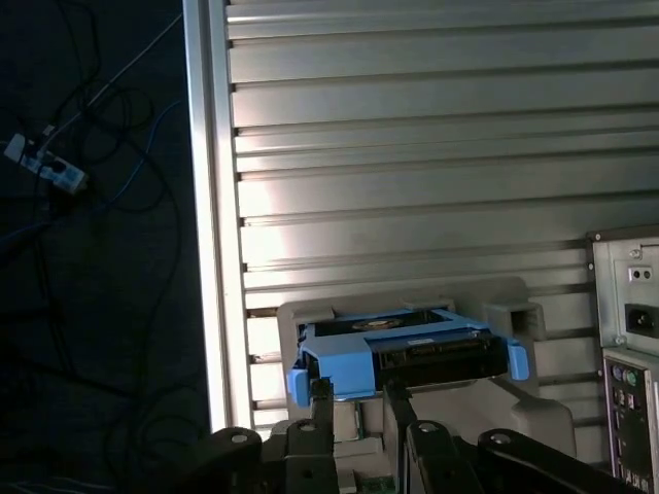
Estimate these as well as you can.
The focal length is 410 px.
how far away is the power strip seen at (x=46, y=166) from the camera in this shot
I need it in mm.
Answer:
1128 mm.
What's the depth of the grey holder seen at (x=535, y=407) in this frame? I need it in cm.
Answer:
21.7 cm.
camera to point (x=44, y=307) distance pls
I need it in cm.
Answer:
114.1 cm.
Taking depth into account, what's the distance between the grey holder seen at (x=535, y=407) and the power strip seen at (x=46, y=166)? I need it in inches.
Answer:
52.1 in.
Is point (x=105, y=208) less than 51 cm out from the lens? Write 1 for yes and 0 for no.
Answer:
0
